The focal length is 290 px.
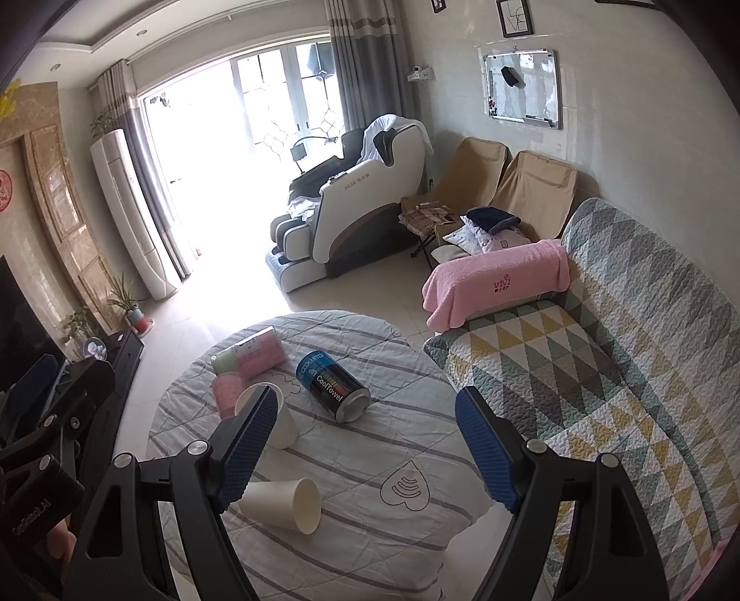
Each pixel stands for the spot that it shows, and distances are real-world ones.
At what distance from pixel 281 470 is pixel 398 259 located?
6.421 ft

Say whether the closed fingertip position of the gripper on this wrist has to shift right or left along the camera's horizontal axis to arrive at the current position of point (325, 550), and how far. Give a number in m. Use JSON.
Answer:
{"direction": "left", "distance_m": 0.050}

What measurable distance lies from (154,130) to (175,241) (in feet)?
4.283

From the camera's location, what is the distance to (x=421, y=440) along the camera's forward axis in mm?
366

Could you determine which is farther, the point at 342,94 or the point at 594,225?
the point at 342,94

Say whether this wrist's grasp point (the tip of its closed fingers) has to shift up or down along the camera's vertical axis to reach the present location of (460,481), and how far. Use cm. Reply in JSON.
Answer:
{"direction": "down", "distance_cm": 18.0}

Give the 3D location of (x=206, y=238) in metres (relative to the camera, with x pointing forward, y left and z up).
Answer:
(2.892, 1.858, 0.923)

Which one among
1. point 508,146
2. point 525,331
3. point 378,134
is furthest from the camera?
point 378,134

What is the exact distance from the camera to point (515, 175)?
4.251 ft

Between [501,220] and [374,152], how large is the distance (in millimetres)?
1084

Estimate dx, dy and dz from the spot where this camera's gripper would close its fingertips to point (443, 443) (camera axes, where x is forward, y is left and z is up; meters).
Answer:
(0.229, -0.107, -0.138)

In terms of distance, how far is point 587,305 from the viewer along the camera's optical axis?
0.867 m

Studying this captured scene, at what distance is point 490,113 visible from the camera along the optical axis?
51.85 inches

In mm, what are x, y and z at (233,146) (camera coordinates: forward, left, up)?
(2367, 1371, 1779)

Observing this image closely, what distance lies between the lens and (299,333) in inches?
22.48

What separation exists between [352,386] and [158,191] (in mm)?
2859

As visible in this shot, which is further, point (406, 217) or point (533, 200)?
point (406, 217)

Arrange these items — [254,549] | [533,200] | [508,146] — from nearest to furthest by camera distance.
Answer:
[254,549] → [533,200] → [508,146]

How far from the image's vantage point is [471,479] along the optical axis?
1.058 ft

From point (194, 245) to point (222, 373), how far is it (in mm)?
3070

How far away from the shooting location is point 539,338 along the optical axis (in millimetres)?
888

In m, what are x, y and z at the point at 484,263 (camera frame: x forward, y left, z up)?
(0.932, -0.421, 0.187)

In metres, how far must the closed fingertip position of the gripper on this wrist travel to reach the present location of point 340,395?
0.262

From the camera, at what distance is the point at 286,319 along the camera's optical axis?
0.609 m

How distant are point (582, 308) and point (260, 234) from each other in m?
2.953

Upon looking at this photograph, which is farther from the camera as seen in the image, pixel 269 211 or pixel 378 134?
pixel 269 211

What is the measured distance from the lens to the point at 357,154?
2.110 m
